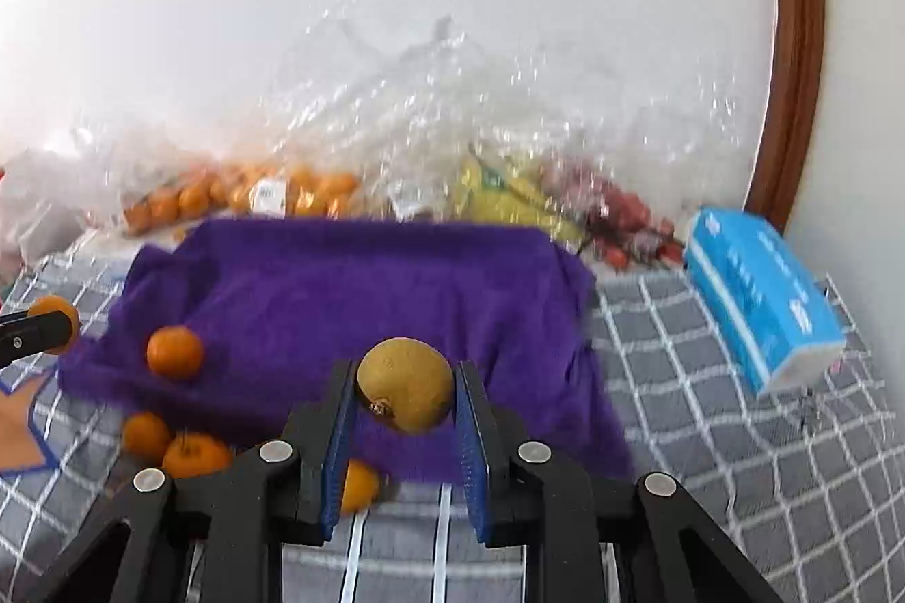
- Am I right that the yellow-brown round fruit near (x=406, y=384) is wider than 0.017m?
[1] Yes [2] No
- 1
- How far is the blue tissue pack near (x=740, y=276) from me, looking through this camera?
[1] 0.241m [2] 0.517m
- 1
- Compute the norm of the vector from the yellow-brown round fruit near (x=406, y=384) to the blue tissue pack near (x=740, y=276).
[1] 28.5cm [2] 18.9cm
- 1
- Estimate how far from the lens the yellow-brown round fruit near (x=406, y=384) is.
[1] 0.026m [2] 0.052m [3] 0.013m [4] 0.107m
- 4
